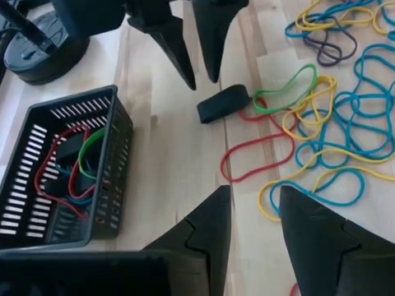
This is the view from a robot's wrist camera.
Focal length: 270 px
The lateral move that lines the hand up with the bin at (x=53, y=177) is 21cm left.
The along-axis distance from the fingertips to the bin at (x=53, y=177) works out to 16cm.
